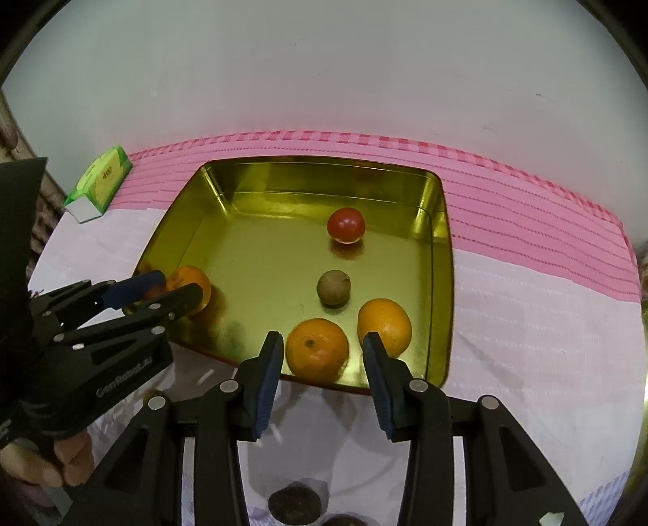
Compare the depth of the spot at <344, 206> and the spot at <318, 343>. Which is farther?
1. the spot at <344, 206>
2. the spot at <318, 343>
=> 1. the spot at <344, 206>
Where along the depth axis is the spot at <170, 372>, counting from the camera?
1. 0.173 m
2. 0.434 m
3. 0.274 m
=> 1. 0.173 m
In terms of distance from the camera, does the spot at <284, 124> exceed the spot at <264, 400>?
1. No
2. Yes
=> 2. Yes
